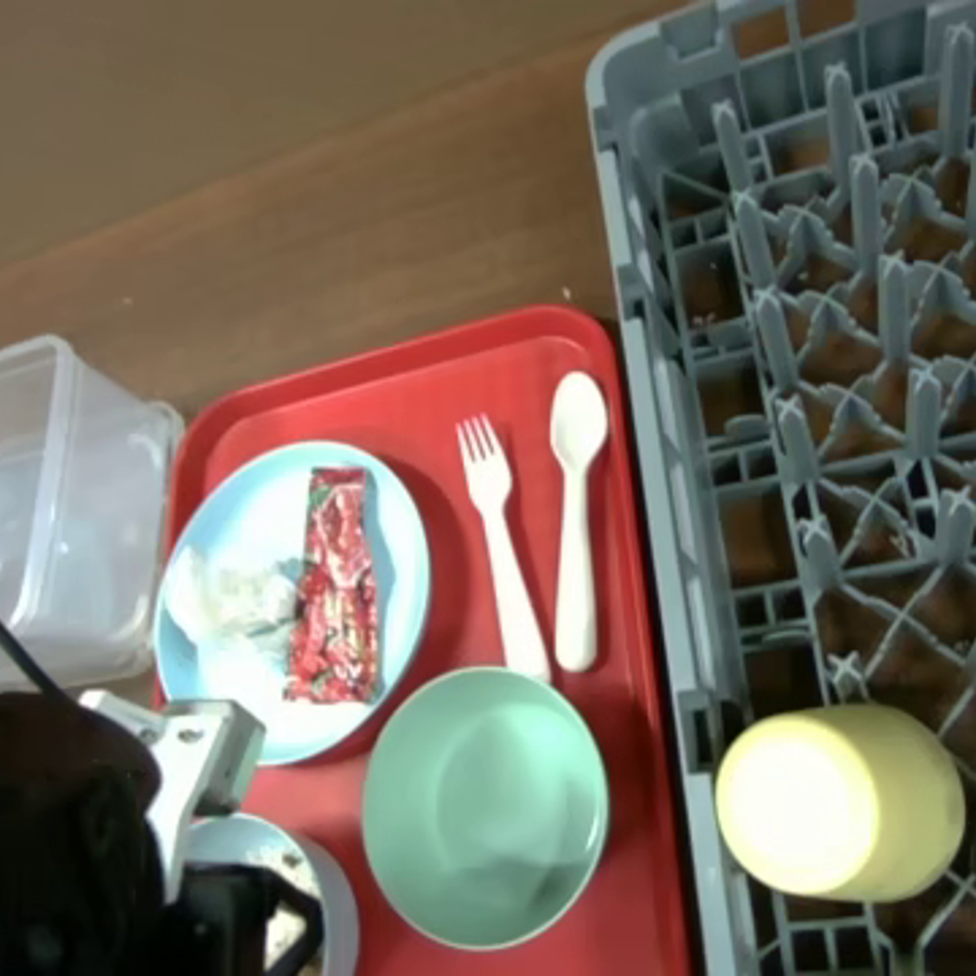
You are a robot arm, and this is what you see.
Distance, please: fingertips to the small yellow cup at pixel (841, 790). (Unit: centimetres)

It's 21.8 cm.

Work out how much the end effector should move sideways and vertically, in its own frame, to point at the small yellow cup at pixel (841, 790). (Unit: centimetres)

Shift 9.0 cm to the right and 13.5 cm down.

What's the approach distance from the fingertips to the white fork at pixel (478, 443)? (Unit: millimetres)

393 mm.

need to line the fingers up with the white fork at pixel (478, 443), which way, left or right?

Pretty sure it's left.

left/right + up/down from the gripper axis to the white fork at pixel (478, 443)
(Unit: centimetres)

In gripper coordinates, pointing the fingers straight at the white fork at pixel (478, 443) calls for a shift of 4.8 cm to the left and 11.4 cm down.

